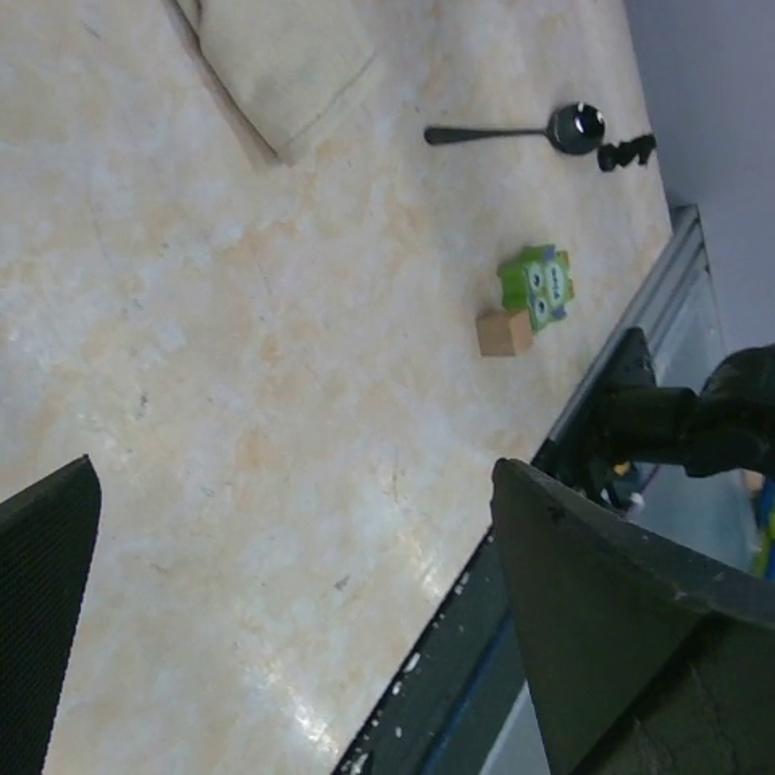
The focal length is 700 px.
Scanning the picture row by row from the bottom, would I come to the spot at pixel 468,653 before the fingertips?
Yes.
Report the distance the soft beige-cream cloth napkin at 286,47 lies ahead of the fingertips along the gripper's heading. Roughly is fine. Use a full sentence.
Moving straight along its axis, the tool tip reaches the level of the soft beige-cream cloth napkin at 286,47 after 24 centimetres.
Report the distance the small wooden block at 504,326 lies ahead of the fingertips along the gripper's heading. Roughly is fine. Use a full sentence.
Moving straight along its axis, the tool tip reaches the level of the small wooden block at 504,326 after 23 centimetres.
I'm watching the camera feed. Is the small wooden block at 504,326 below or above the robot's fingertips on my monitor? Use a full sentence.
The small wooden block at 504,326 appears above the robot's fingertips in the image.
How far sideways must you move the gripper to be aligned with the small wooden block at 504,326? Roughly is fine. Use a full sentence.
The left/right displacement of the small wooden block at 504,326 relative to the tool tip is 13 centimetres right.
